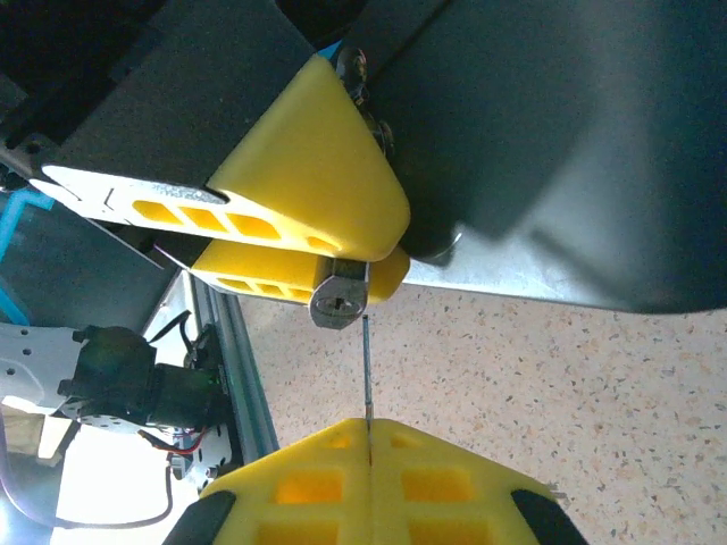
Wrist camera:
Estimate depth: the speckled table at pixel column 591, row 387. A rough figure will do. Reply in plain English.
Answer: 0.21 meters.
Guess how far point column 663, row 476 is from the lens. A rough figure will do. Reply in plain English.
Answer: The depth is 0.18 meters.
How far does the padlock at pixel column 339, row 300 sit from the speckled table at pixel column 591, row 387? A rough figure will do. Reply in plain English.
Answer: I'd say 0.16 meters.
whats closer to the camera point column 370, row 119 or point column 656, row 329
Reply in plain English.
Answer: The closer one is point column 370, row 119.
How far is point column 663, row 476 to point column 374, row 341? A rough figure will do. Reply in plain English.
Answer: roughly 0.19 meters
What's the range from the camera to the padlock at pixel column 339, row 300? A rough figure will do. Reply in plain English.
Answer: The depth is 0.11 meters.
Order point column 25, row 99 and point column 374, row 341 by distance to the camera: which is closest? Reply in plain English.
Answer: The nearer one is point column 25, row 99.
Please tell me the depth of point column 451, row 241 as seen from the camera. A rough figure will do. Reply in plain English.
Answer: 0.11 meters or so.
